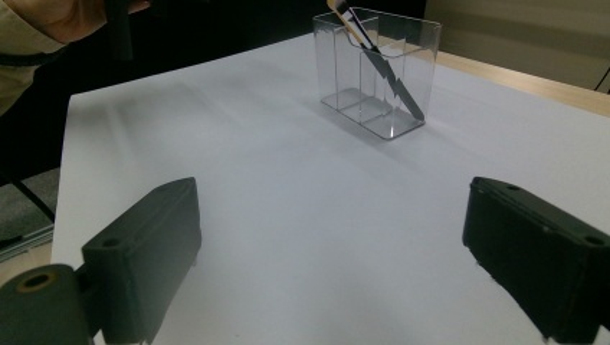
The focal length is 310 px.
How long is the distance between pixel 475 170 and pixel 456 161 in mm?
18

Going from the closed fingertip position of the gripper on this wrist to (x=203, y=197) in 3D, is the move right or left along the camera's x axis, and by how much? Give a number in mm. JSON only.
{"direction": "left", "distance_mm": 98}

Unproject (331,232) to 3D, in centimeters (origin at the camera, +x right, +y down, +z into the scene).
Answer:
(2.0, 4.4, 23.0)

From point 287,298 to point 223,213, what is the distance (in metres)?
0.096

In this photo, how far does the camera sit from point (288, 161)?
0.306 m

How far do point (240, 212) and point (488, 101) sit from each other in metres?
0.305

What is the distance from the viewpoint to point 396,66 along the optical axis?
0.271 metres

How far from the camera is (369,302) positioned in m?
0.185

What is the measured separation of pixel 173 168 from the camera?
0.317 meters

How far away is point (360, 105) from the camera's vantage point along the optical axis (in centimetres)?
32.8

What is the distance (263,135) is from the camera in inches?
13.73

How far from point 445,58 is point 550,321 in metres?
0.537

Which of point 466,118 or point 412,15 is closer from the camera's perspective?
point 466,118

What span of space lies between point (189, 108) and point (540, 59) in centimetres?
133.3

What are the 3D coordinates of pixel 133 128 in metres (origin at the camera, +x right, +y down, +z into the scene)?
(-0.219, -0.057, 0.398)

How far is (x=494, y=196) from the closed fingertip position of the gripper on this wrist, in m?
0.051

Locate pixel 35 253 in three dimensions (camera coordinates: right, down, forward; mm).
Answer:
(-1019, 308, 1174)

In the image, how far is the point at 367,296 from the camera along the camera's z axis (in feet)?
0.616

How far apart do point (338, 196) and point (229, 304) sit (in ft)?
0.387

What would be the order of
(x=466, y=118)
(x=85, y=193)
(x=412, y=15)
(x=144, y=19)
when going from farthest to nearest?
1. (x=412, y=15)
2. (x=144, y=19)
3. (x=466, y=118)
4. (x=85, y=193)

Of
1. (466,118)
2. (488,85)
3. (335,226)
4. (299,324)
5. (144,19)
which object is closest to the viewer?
(299,324)

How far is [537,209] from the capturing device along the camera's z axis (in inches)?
2.83

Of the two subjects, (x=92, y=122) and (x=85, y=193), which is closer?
(x=85, y=193)

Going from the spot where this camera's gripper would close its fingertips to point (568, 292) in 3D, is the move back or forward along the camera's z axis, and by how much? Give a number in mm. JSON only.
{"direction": "back", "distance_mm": 51}

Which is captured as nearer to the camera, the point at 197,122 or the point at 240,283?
the point at 240,283

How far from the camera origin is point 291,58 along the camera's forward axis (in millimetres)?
544

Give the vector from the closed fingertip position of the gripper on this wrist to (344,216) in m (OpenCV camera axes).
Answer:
(0.022, 0.026, 0.129)
